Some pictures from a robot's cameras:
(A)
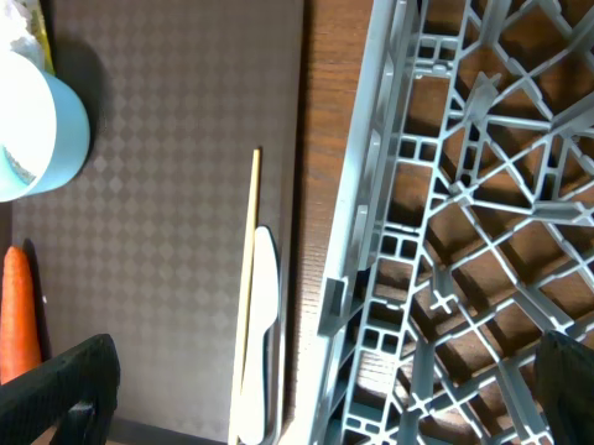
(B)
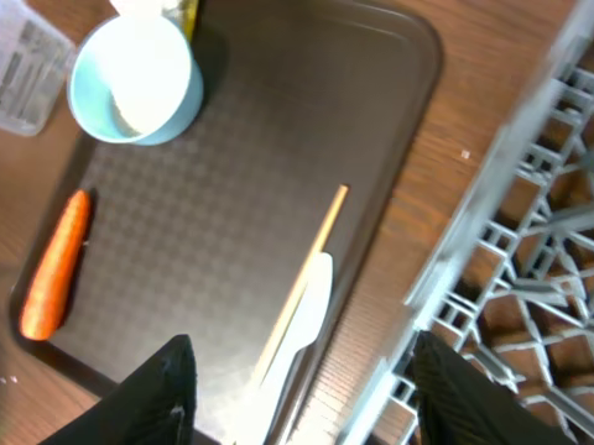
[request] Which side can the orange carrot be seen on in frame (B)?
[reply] Left.
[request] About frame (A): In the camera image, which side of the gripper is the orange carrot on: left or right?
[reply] Left.
